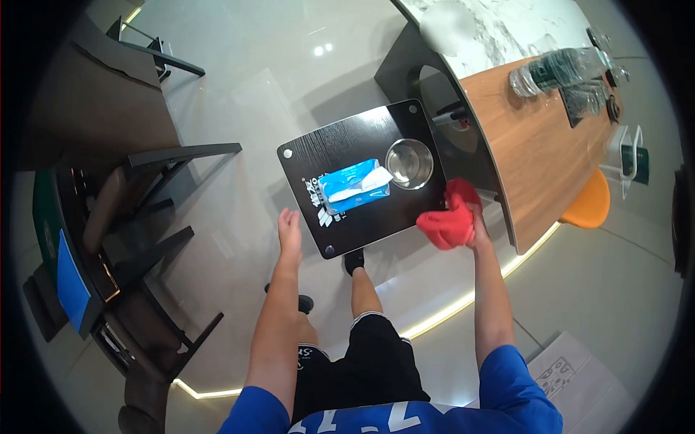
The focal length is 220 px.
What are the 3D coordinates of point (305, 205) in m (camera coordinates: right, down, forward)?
(-0.116, -0.040, 0.554)

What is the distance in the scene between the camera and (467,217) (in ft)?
1.552

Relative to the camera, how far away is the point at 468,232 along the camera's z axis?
45.3 centimetres

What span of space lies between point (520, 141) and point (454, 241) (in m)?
0.273

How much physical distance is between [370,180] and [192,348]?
1.256 metres

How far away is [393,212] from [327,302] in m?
0.836

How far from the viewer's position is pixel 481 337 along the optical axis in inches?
12.69

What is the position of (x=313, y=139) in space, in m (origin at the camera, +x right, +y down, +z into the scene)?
(-0.094, -0.201, 0.513)

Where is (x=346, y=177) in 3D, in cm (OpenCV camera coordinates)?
(-1.3, -10.6, 52.9)

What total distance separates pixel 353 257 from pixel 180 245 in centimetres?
106.6

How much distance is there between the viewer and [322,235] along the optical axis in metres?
0.583

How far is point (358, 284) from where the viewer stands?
0.915 metres

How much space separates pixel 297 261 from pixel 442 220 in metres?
0.339

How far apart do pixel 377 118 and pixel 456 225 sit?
32.7 centimetres

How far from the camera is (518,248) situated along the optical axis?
0.393 meters

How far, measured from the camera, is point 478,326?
0.354m

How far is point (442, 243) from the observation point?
1.665 feet

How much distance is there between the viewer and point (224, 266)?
1.133m
